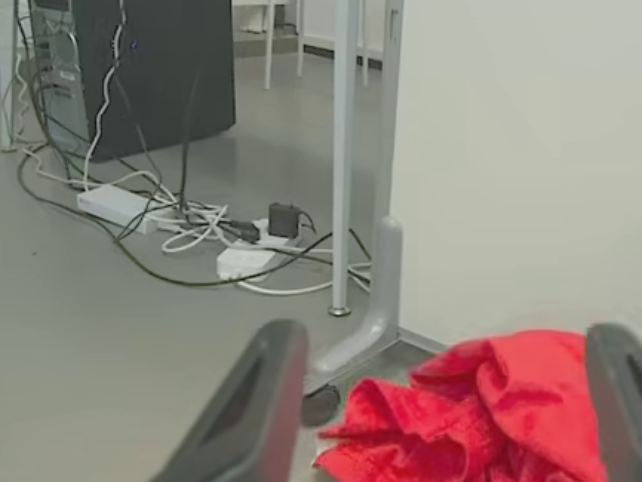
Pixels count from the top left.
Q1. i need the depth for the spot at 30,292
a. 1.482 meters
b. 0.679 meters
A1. a

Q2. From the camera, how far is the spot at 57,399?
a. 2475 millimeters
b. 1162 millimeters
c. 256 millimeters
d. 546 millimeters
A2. b

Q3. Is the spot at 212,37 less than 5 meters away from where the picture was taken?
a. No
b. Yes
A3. b

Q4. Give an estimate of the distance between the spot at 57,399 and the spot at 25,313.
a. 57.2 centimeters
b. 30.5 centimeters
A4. b

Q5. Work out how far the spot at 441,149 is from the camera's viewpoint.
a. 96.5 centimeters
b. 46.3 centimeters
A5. a

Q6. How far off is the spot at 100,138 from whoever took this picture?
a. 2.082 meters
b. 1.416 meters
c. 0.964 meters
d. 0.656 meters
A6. a

